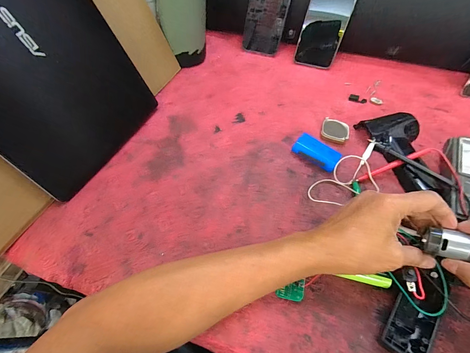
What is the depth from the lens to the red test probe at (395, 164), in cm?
35.4
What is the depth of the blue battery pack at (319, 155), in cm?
36.8
